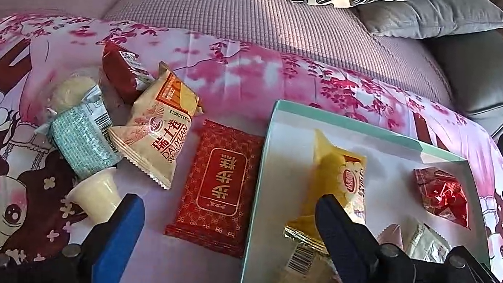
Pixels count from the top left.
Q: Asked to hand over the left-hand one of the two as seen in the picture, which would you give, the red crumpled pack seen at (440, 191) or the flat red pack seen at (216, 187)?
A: The flat red pack
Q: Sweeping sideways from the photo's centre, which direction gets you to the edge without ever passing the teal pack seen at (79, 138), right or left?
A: Right
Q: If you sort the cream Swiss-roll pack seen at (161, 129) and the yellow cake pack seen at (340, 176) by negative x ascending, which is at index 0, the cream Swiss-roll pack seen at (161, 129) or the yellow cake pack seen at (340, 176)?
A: The yellow cake pack
